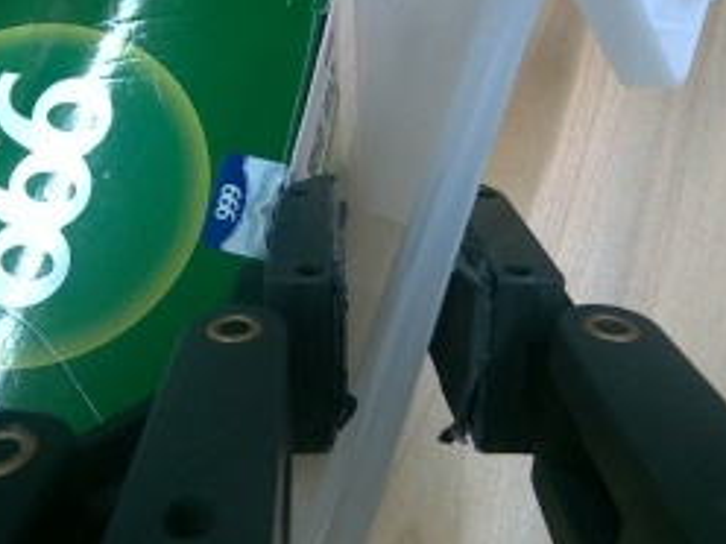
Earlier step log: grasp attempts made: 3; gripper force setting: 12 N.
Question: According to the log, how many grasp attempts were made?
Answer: 3 attempts

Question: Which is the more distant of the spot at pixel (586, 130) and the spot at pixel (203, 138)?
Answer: The spot at pixel (586, 130)

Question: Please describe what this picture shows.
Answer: A black two-fingered gripper is positioned around the edge of a translucent white plastic object, beside a green box with white lettering on a light wood-grain surface.

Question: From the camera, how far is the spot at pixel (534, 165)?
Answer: Approximately 0.178 m

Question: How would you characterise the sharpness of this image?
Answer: Somewhat soft and low in detail.

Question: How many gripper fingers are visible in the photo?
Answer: Two gripper fingers are visible.

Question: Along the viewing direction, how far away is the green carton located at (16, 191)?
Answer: Approximately 0.095 m

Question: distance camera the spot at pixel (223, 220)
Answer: Approximately 0.095 m

